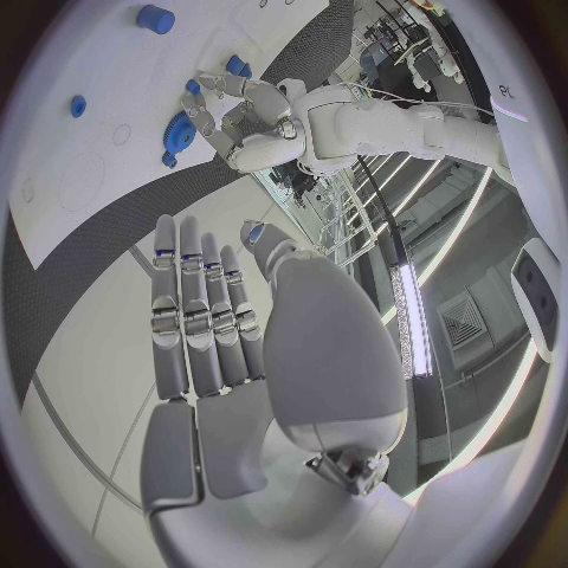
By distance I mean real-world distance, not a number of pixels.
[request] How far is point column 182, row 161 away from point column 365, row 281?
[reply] around 2310 millimetres
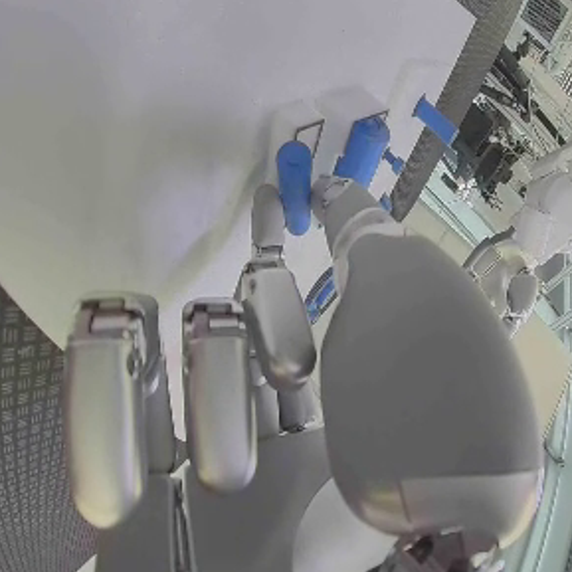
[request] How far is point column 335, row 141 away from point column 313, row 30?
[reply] around 48 millimetres
